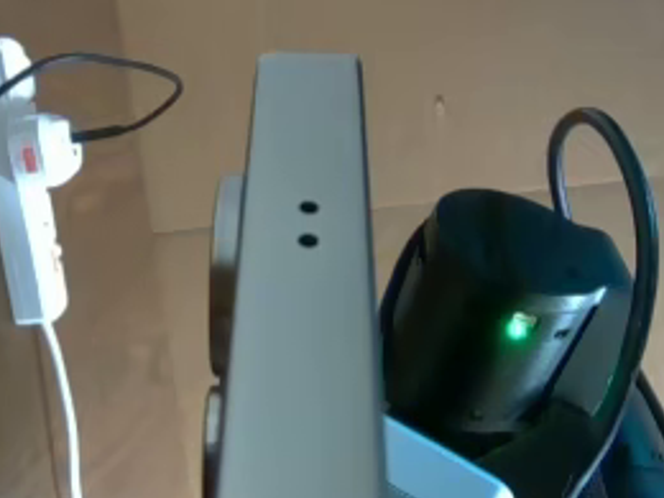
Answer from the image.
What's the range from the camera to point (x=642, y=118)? About 96.2 cm
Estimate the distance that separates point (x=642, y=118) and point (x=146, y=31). About 57.7 cm
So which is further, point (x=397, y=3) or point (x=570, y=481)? Point (x=397, y=3)
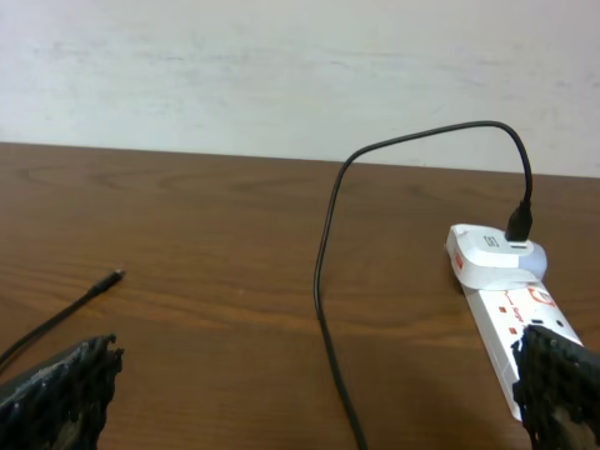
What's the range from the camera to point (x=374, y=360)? About 30.0 cm
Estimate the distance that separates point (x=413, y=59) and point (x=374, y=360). About 40.2 cm
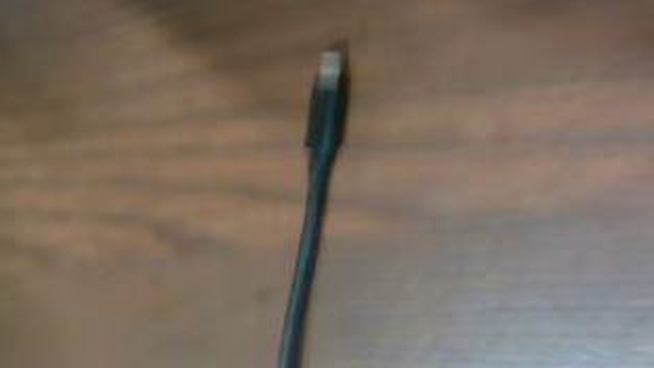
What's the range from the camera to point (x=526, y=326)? About 19.1 cm
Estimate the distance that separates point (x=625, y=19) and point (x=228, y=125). About 12.0 cm
